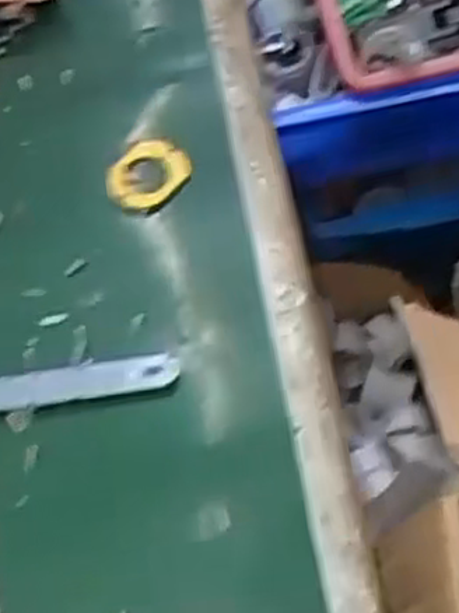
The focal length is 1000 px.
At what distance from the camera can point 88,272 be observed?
47.1cm

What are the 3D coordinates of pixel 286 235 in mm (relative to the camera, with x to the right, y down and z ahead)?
(27, -34, 474)

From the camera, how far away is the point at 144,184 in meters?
0.49

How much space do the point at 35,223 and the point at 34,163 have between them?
3.3cm

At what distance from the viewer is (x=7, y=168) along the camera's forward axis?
19.57 inches

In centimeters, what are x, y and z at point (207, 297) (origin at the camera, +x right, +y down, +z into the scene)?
(-1.0, -0.5, 46.1)

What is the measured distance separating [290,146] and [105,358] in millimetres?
486

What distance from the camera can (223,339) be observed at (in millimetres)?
450

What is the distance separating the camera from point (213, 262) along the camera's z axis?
471mm

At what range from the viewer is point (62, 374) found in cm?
44.1

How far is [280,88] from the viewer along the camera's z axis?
973 millimetres

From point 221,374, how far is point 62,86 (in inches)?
7.45

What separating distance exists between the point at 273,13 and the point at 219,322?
0.64 meters

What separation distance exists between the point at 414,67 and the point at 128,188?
45.4 cm

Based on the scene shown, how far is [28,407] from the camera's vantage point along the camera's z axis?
0.43 meters

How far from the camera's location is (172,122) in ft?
1.64

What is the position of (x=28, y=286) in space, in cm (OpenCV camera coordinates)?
(-9.4, -1.0, 46.9)
